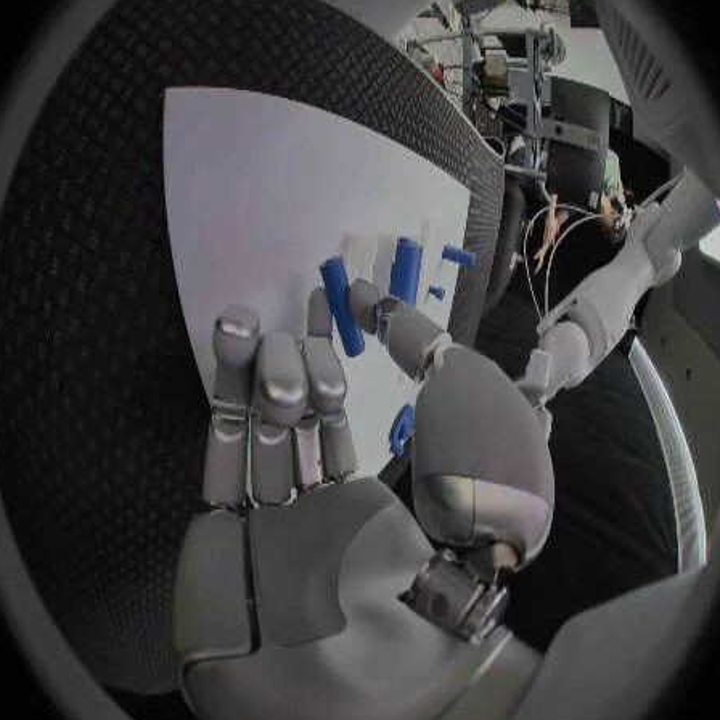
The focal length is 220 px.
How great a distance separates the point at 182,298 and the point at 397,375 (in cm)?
24.8

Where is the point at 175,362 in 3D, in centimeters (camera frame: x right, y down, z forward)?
(-9.9, 0.2, 9.1)

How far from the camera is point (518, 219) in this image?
993mm

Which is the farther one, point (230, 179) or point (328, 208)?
point (328, 208)

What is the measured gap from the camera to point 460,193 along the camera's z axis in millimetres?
264

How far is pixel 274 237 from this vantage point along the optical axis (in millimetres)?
109

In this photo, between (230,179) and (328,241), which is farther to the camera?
(328,241)

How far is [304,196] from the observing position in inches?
4.43

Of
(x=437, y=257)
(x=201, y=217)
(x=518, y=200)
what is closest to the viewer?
(x=201, y=217)

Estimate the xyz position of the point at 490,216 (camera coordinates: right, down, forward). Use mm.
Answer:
(328, -287, 434)

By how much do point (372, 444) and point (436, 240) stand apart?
0.777ft

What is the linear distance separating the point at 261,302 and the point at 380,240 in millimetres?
109

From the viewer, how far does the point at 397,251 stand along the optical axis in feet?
0.544

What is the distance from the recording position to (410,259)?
0.541 ft

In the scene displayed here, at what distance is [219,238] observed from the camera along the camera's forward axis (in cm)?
8.7

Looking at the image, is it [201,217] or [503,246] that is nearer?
[201,217]

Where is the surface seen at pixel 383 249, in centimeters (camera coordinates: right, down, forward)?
(2.1, -7.8, 17.9)

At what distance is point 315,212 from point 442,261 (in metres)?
0.213

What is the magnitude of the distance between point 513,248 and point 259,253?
1.520 meters

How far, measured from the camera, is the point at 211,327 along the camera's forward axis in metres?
0.100

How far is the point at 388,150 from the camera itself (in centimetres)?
14.4

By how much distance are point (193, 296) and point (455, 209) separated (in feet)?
1.050

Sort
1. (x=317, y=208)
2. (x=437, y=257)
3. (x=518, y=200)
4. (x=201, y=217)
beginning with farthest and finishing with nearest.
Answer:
(x=518, y=200) → (x=437, y=257) → (x=317, y=208) → (x=201, y=217)
